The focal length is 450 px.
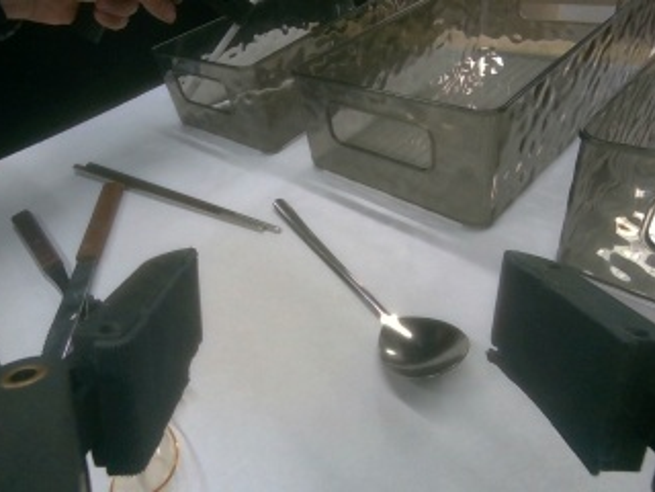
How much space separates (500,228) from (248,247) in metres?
0.157

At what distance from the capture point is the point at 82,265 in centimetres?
29.4

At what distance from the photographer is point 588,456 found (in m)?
0.077

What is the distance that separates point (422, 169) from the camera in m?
0.273

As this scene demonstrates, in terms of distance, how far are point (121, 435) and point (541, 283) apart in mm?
78

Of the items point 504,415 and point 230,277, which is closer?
point 504,415

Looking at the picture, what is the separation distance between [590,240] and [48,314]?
31.0cm

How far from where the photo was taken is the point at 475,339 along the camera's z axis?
216 mm

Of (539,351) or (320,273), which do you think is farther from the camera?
(320,273)

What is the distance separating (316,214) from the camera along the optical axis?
0.307 meters

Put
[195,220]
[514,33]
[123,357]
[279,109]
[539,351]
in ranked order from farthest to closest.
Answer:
[514,33]
[279,109]
[195,220]
[539,351]
[123,357]

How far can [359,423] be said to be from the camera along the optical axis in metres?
0.193

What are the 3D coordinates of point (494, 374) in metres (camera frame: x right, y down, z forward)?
(0.074, 0.057, 0.201)

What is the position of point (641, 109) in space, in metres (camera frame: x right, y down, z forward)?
(0.171, -0.075, 0.250)

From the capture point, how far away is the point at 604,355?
72 millimetres

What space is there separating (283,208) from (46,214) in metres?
0.214

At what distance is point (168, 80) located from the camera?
1.383ft

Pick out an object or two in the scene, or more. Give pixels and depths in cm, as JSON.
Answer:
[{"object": "spoon", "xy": [416, 343], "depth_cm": 19.9}]
